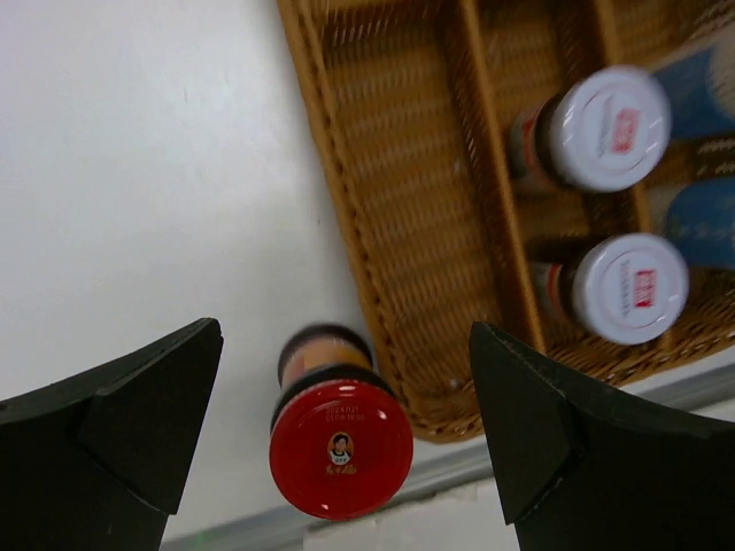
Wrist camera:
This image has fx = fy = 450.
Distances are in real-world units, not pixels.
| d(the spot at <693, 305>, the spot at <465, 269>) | 0.188 m |
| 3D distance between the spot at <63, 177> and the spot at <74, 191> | 0.011 m |
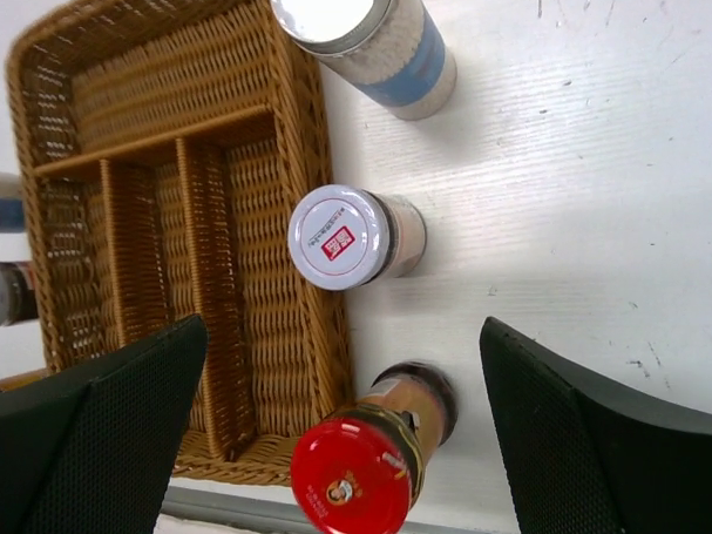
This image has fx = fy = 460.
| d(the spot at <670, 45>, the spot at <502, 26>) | 0.101 m |
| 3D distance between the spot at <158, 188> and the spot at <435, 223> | 0.263 m |
